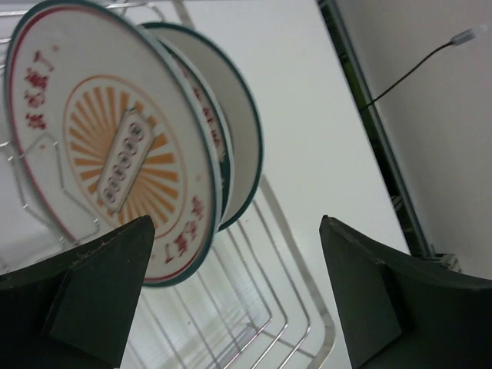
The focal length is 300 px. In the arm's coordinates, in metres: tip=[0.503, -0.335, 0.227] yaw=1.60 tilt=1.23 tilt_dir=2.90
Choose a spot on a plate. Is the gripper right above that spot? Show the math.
Plate: at (144, 150)
Spot straight below the gripper: (204, 229)
Error right in the picture ≈ -0.033 m
Error up in the picture ≈ 0.047 m
Picture right, in the arm's axes = (cos(yaw), sin(yaw)) = (cos(1.60), sin(1.60)) = (-0.029, 1.000)
Picture up, in the arm's axes = (-sin(yaw), cos(yaw)) = (-1.000, -0.029)
Move = error right * picture right + error up * picture up = -0.033 * (-0.029, 1.000) + 0.047 * (-1.000, -0.029) = (-0.046, -0.034) m
Target = tip + move = (0.503, -0.335) + (-0.046, -0.034) = (0.457, -0.369) m
Distance to move = sqrt((-0.046)^2 + (-0.034)^2) = 0.057 m
Lined up (within 0.02 m)? 0.057 >= 0.02, so no
